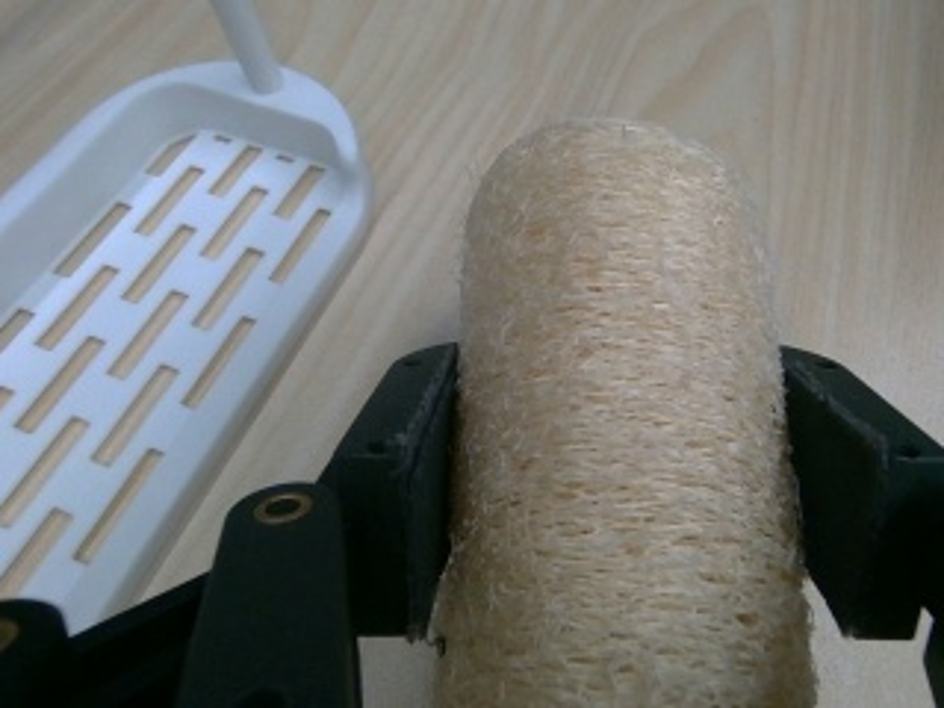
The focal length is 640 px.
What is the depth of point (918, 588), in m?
0.069
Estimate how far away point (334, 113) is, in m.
0.147
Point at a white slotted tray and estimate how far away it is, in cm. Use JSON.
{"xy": [134, 281], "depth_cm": 14.1}
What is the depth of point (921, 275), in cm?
15.1
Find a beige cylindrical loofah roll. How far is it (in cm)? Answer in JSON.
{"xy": [620, 600], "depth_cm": 5.6}
